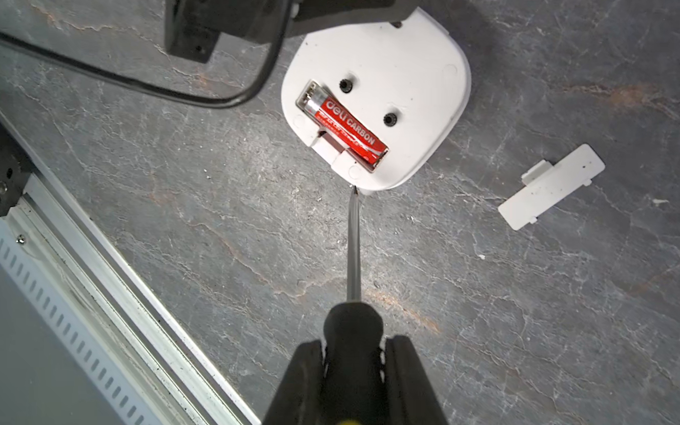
What depth would a depth sensor at the camera report for point [24, 61], in centimetres? 30.8
does point [399, 227] sit further than 44 cm away from the lens
Reply YES or NO. NO.
How far back from the lens is point [315, 234], in centimetres? 24.9
From the camera, how far is point [400, 328], in centimetres? 24.4
I need to know: is point [223, 193] nearer the camera than point [592, 168] is? Reply YES or NO. NO.
